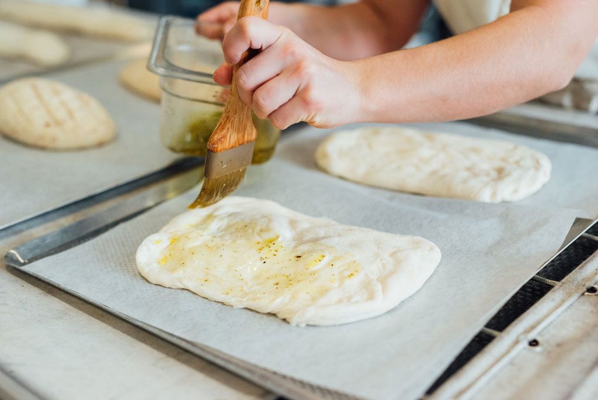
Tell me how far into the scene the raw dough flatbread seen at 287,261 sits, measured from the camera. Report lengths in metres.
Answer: Its depth is about 0.680 metres.
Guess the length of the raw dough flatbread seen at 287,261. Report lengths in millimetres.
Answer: Approximately 210 millimetres.
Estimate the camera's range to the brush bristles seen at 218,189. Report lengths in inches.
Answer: Its depth is about 27.4 inches.
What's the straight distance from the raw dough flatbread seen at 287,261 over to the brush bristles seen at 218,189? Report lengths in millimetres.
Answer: 76 millimetres or so.
